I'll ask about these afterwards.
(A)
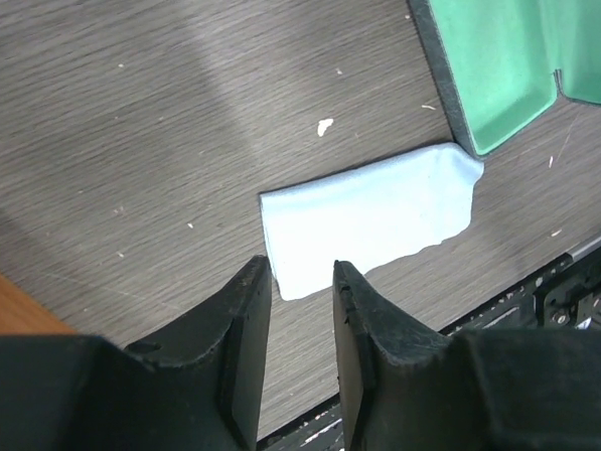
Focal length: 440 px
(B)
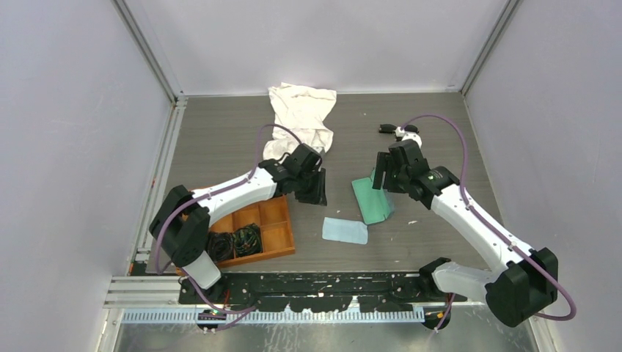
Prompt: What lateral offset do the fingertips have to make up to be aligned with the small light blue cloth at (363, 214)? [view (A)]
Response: 3.6 cm right

